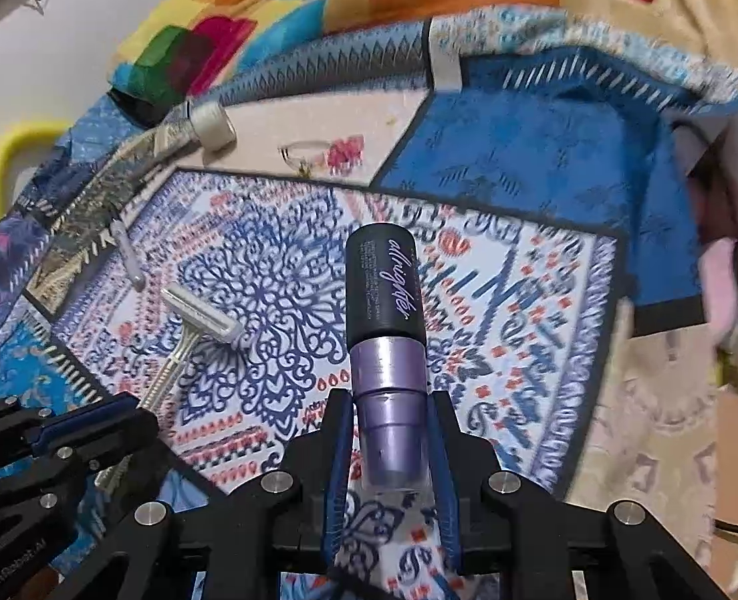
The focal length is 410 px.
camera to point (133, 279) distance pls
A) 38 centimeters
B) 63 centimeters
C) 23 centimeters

C)

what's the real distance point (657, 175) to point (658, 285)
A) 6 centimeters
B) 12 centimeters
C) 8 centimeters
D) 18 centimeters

A)

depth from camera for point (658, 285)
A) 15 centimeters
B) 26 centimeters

A)

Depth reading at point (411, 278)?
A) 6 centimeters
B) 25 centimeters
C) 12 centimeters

C)

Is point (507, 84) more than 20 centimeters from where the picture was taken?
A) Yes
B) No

A)

